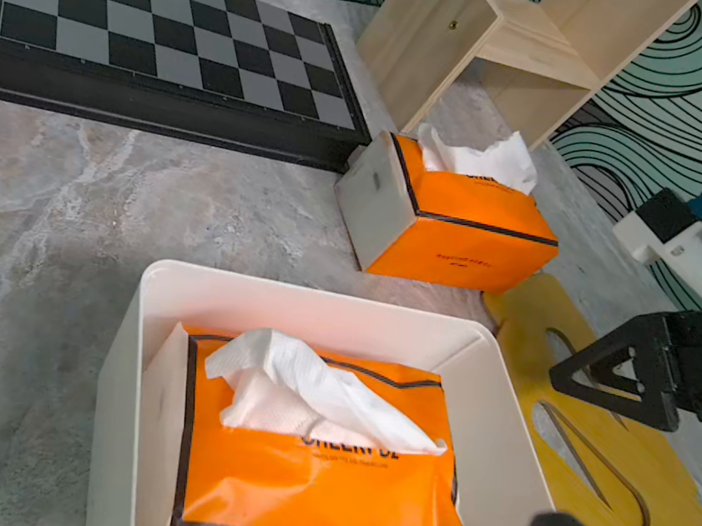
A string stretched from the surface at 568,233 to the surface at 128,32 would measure 0.519 m.
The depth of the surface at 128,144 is 0.384 m.
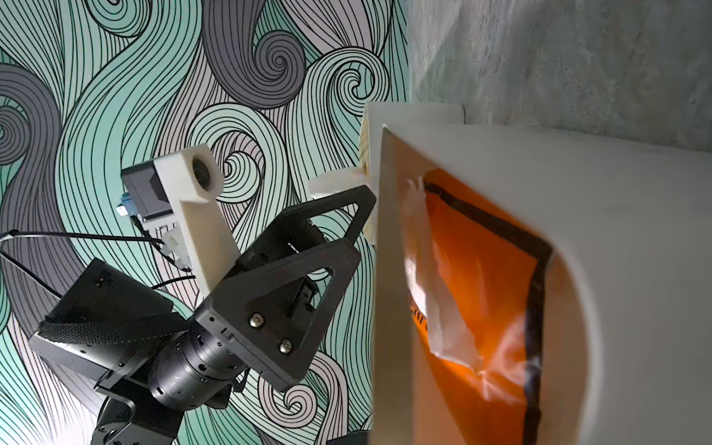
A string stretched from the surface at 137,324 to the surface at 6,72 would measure 0.687 m.
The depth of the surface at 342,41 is 0.728 m.
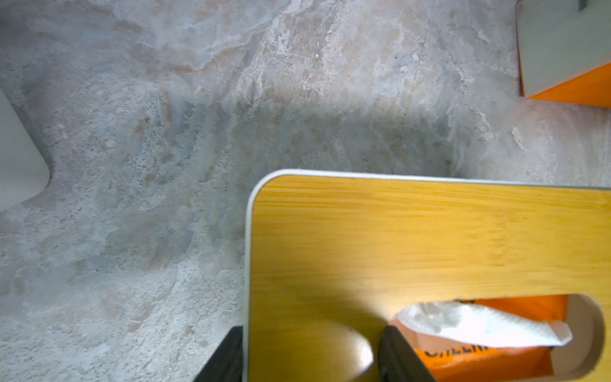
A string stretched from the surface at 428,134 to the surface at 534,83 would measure 0.108 m.
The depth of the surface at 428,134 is 0.202 m.
